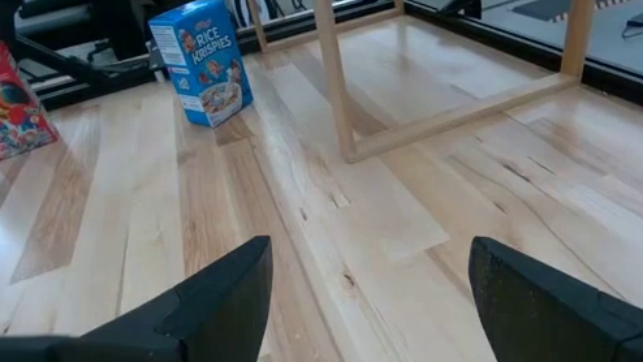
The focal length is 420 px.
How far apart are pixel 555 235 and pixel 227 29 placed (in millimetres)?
391

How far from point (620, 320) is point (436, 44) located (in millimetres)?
572

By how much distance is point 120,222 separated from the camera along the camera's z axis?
1.221 ft

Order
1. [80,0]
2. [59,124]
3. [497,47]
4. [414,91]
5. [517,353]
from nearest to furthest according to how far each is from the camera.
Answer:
[517,353], [414,91], [497,47], [59,124], [80,0]

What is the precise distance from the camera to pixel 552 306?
0.070m

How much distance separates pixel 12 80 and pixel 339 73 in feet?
1.376

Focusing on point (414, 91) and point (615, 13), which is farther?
point (615, 13)

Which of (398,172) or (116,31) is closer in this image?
(398,172)

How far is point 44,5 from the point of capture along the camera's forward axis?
1055 mm

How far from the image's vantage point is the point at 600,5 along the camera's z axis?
3.304 meters

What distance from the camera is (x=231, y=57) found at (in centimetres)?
49.0

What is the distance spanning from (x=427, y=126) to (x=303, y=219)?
5.98 inches

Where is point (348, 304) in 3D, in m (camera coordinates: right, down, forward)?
(0.016, 0.074, 0.252)

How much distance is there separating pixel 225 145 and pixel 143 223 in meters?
0.127

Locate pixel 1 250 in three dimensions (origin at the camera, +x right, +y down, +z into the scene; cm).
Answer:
(-27.9, 6.1, 36.9)

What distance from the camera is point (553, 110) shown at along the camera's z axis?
1.265 ft

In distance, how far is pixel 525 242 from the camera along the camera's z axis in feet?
0.863

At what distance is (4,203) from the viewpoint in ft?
1.441

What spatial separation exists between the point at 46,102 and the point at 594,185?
28.73 inches

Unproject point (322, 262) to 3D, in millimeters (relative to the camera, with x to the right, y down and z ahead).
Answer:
(1, 55, 284)

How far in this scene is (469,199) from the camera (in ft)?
1.007

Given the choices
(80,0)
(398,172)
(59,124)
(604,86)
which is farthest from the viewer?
(80,0)
